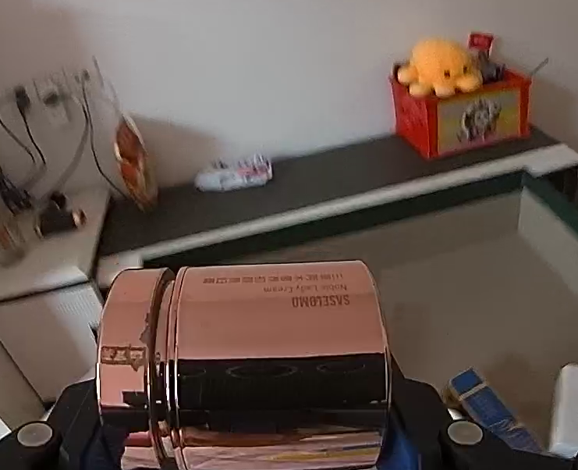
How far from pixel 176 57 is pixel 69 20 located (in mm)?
284

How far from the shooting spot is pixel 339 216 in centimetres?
31.0

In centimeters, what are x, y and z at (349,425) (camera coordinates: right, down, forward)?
(1.2, 3.5, 8.3)

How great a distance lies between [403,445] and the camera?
0.079 m

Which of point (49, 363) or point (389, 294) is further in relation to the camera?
point (49, 363)

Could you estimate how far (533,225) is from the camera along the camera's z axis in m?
0.319

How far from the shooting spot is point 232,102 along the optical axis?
1173 millimetres

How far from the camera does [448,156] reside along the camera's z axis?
3.680ft

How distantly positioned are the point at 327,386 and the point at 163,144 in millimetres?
1180

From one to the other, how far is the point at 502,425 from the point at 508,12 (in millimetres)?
1339

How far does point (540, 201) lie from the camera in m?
0.304

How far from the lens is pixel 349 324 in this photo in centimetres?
8.9

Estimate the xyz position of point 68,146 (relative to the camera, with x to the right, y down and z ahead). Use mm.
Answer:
(-560, -224, 1119)

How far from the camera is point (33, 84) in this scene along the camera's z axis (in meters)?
1.032

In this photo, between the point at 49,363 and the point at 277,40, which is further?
the point at 277,40

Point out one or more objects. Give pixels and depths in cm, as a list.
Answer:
- open grey storage box [551, 202]: 29.3 cm
- rose-gold cream jar [248, 365]: 8.3 cm

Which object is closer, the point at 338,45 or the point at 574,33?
the point at 338,45
